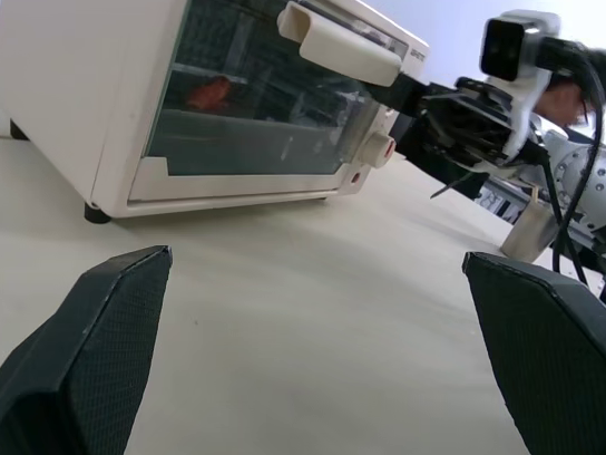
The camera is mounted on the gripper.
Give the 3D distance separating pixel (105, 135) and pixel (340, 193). about 27.8 centimetres
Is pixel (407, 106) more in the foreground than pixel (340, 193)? yep
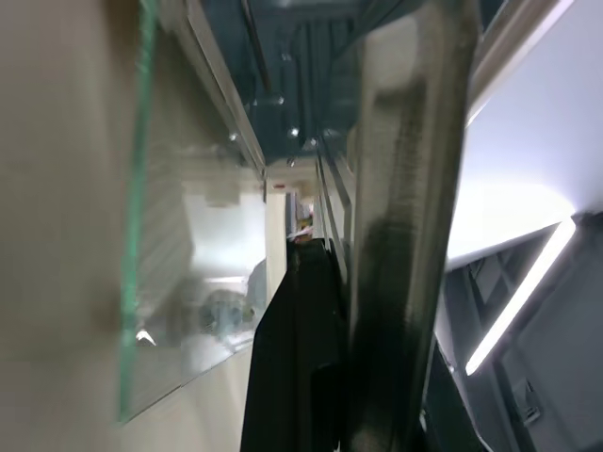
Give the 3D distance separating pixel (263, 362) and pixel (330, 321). about 1.3 centimetres
